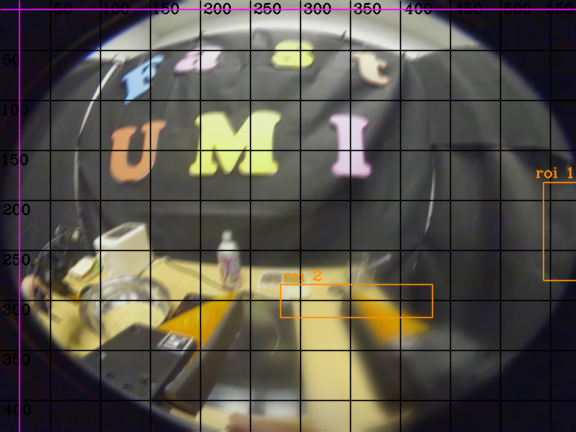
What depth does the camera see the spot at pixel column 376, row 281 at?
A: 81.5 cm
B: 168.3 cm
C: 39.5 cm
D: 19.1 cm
A

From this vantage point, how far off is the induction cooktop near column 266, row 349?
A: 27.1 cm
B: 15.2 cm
A

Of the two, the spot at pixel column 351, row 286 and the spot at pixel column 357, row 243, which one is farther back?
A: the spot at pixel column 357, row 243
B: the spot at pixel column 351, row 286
A

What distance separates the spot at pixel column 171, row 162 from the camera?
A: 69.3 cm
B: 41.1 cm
A

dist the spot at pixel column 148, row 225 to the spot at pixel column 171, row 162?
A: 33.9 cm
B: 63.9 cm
A

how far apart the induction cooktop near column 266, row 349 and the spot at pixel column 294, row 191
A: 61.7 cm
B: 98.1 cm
A

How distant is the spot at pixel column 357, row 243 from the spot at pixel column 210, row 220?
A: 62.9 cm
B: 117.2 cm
A

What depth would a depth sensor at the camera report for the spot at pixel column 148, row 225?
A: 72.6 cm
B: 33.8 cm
A

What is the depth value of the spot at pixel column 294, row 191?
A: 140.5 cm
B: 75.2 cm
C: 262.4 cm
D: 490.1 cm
B

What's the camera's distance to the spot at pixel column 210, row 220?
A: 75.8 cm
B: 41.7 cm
A

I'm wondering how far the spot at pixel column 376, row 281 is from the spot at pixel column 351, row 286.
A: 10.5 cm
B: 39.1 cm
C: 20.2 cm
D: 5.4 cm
B

